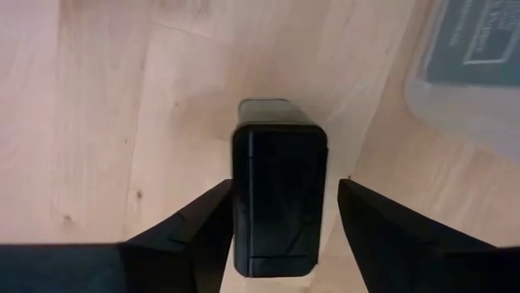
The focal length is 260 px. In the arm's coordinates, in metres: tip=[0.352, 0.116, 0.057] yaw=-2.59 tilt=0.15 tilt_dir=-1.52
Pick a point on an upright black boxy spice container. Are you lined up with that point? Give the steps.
Upright black boxy spice container: at (279, 195)
Spot straight below the gripper: (286, 195)
Error right in the image ≈ -0.006 m
Error up in the image ≈ 0.008 m
Image right, in the arm's axes = (cos(yaw), sin(yaw)) = (cos(-2.59), sin(-2.59)) = (-0.852, -0.524)
Image up, in the arm's axes = (-sin(yaw), cos(yaw)) = (0.524, -0.852)
Move = error right * image right + error up * image up = -0.006 * (-0.852, -0.524) + 0.008 * (0.524, -0.852) = (0.009, -0.004) m
New position = tip + move = (0.352, 0.116) + (0.009, -0.004) = (0.361, 0.112) m
Distance to move = sqrt(0.009^2 + (-0.004)^2) = 0.010 m
Lined up (within 0.02 m)? 0.010 < 0.02, so yes
